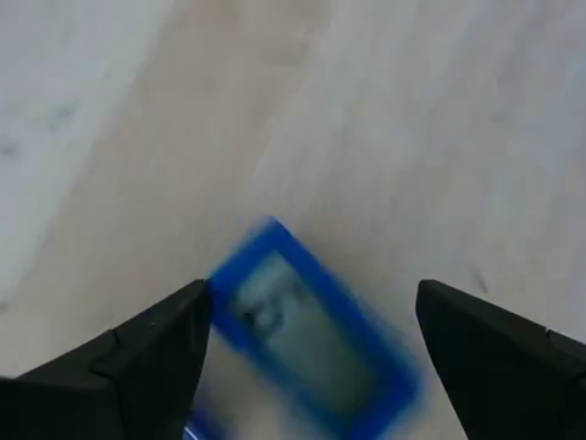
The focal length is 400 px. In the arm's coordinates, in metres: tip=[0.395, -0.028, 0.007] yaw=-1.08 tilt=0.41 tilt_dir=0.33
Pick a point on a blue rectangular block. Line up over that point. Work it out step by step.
Blue rectangular block: pixel (308, 324)
Going straight down, the gripper lands at: (306, 288)
Error right in the picture: about 0.001 m
Error up in the picture: about -0.011 m
Picture right, in the arm's axes = (cos(yaw), sin(yaw)) = (cos(-1.08), sin(-1.08)) = (0.471, -0.882)
Picture up, in the arm's axes = (-sin(yaw), cos(yaw)) = (0.882, 0.471)
Move = error right * picture right + error up * picture up = 0.001 * (0.471, -0.882) + (-0.011) * (0.882, 0.471) = (-0.009, -0.006) m
Target = tip + move = (0.395, -0.028) + (-0.009, -0.006) = (0.386, -0.034) m
Distance to move = sqrt((-0.009)^2 + (-0.006)^2) = 0.011 m
Lined up to begin with (within 0.02 m)? 0.011 < 0.02, so yes
